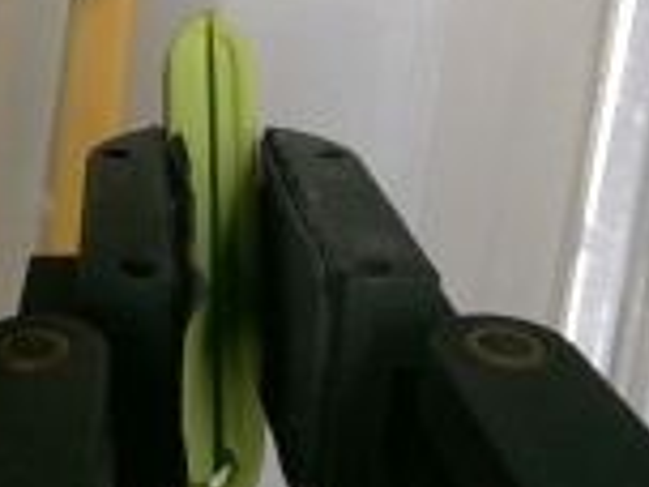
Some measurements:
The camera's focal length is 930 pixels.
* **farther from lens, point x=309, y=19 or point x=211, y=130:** Point x=309, y=19.
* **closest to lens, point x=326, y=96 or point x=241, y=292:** Point x=241, y=292.
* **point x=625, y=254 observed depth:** 9.1 cm.
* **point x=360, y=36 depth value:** 28.5 cm.
